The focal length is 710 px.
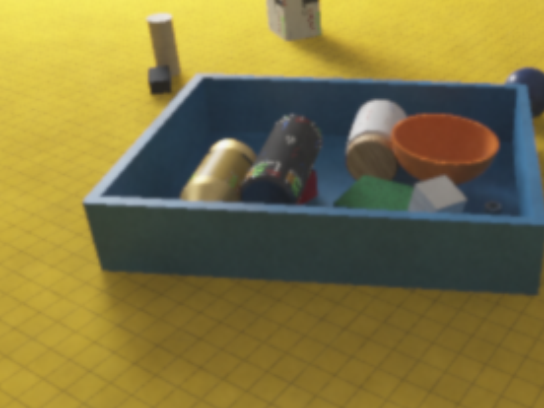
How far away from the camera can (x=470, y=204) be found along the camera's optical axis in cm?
72.1

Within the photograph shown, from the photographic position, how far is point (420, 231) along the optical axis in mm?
585

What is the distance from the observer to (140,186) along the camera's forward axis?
0.74 meters

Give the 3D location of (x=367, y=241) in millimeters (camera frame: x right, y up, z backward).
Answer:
(82, -32, -604)

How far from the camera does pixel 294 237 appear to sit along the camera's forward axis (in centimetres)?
62.0

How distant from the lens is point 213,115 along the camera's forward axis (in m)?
0.91

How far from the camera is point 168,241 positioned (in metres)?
0.66

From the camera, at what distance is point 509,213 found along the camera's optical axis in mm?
698

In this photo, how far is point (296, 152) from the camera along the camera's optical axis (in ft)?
2.25

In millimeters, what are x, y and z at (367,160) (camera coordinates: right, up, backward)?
(102, 46, -748)

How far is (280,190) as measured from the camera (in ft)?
2.11

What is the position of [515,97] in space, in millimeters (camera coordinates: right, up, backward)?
(284, 125, -797)
